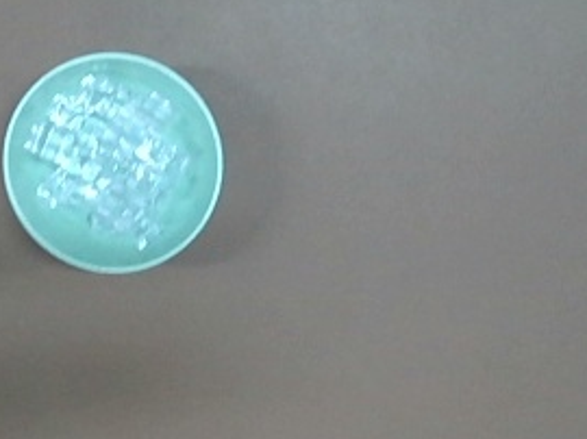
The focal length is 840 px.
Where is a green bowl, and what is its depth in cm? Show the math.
Pixel: (111, 144)
Endpoints: (3, 162), (222, 162)
Apparent span = 222 - 3 = 219 px
Physical span ≈ 13.7 cm
Distance = focal length × physical span / apparent span = 840 × 13.7 / 219 = 52.5 cm
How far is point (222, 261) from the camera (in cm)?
58.5
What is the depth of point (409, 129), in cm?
57.4
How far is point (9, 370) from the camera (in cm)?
59.3
